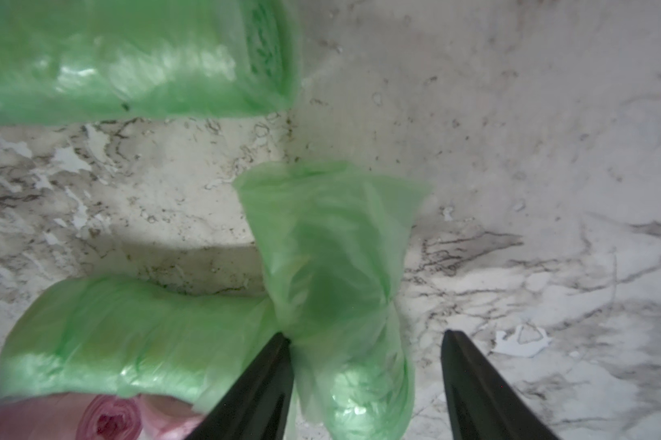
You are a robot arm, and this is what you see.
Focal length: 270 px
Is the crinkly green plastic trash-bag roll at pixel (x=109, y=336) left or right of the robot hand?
That's left.
